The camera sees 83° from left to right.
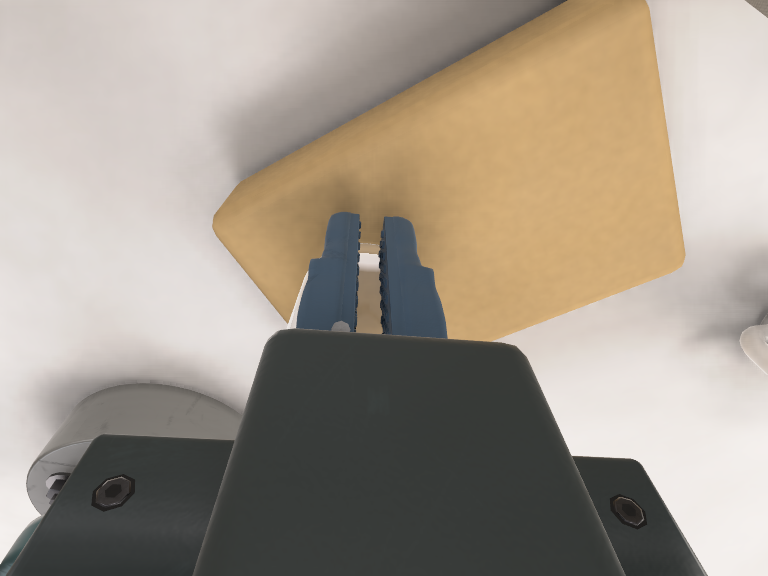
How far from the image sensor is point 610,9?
141mm

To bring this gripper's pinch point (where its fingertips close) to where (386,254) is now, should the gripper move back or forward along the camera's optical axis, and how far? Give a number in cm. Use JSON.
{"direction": "back", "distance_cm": 2.9}

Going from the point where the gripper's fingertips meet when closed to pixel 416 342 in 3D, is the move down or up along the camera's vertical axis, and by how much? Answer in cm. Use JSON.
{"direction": "down", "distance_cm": 2.7}

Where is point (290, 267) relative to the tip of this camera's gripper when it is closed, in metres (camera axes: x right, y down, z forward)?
(-0.035, 0.012, 0.022)

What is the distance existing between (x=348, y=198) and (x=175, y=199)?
0.107 m

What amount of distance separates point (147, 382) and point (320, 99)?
0.221 m

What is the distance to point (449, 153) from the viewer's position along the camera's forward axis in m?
0.163

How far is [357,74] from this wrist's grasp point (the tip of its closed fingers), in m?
0.079

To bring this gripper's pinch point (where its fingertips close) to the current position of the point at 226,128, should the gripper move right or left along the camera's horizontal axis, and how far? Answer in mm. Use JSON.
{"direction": "left", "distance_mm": 69}

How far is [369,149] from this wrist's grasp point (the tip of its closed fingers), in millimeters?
32

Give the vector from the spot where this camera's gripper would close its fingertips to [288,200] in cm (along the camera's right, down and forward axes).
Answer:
(-3.2, -1.4, 0.5)

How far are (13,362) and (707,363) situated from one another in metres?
0.459

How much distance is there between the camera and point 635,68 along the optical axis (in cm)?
14.8

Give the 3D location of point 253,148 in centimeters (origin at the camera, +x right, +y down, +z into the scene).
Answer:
(-6.3, -6.7, 21.0)

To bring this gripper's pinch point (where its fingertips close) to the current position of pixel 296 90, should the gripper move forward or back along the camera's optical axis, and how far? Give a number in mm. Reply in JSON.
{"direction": "forward", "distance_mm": 29}

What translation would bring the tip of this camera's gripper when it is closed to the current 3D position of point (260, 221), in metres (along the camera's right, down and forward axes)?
(-0.045, -0.006, 0.009)

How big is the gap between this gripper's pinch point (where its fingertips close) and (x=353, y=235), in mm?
22

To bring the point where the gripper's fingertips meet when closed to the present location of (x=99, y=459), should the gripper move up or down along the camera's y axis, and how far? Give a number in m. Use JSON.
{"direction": "down", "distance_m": 0.043}

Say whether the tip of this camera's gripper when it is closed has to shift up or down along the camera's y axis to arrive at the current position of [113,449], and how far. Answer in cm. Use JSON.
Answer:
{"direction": "down", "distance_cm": 4.2}

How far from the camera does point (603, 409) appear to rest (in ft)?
1.037
